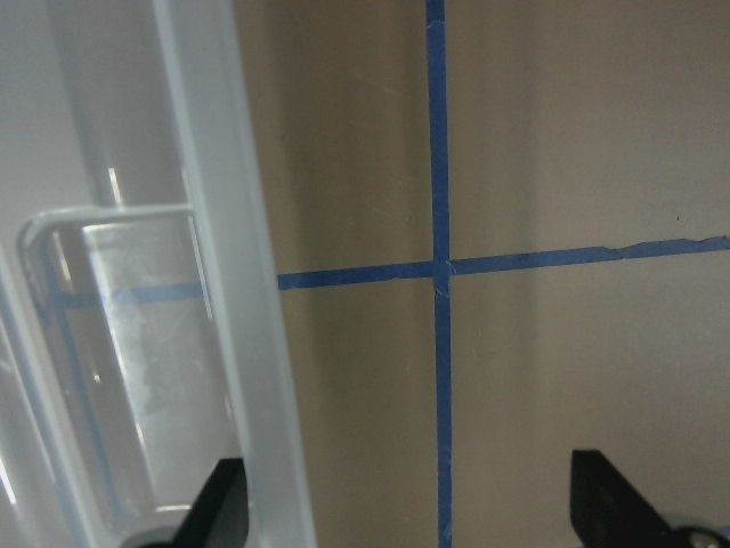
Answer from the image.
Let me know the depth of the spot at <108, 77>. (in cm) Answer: 27.1 centimeters
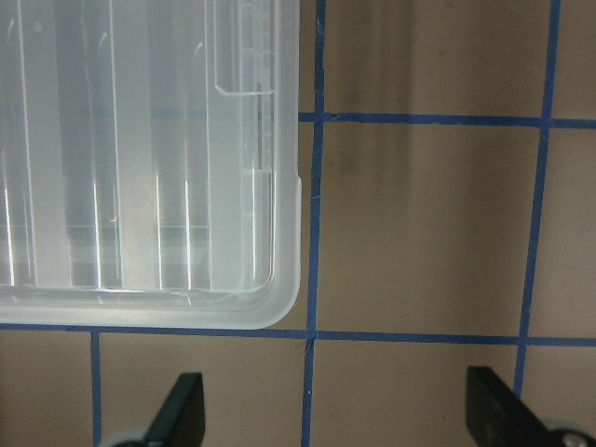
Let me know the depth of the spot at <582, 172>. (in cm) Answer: 45.4 centimeters
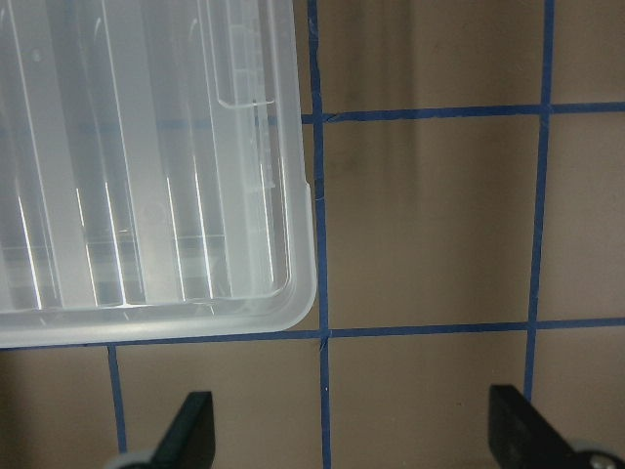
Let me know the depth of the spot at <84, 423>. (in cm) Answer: 53.6 centimeters
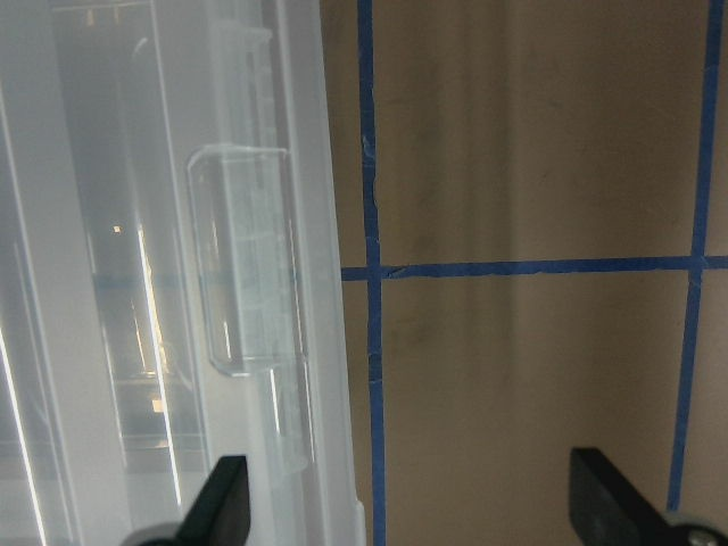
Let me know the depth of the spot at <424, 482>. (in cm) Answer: 41.8 centimeters
